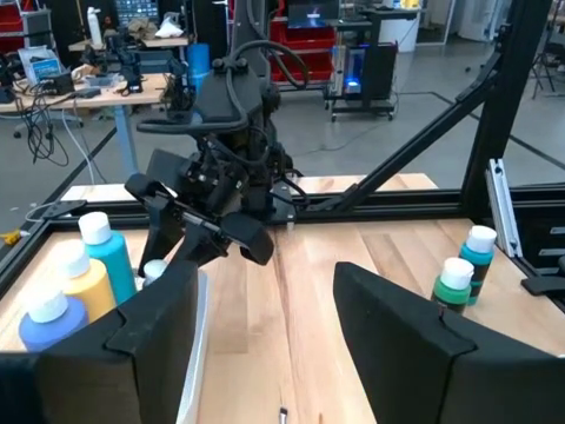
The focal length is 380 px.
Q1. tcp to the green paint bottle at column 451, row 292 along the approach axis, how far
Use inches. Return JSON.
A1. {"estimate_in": 9.7}

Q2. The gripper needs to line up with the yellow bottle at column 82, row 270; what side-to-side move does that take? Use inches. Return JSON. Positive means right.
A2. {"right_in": -5.6}

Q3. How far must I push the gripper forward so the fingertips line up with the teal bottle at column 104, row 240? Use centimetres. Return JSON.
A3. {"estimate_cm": 23.9}

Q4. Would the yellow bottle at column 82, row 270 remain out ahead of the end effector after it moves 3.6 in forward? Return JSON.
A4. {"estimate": true}

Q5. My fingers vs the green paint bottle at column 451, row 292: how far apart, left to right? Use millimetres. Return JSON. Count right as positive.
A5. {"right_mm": 215}

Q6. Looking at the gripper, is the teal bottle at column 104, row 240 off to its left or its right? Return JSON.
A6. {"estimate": "left"}

